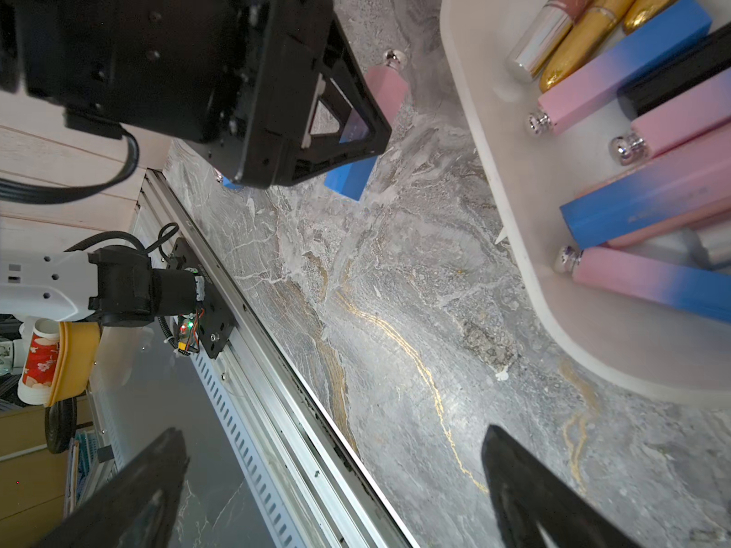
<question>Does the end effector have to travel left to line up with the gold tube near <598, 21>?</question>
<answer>nope</answer>
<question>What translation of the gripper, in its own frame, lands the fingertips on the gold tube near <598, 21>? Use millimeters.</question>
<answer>It's 150 millimeters right, 129 millimeters up and 159 millimeters forward.</answer>
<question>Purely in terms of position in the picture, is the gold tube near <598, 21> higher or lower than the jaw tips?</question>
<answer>The gold tube near <598, 21> is higher in the picture.</answer>
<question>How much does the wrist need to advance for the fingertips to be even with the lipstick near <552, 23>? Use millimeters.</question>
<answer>174 millimeters ahead.</answer>
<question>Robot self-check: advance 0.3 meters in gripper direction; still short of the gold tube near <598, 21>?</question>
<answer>nope</answer>
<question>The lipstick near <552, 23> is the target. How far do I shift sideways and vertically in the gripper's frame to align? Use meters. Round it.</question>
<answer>To center the lipstick near <552, 23> on the tool axis, the gripper moves 0.13 meters right and 0.13 meters up.</answer>
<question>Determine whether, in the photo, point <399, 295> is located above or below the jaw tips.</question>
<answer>In the photo, point <399, 295> is above the jaw tips.</answer>
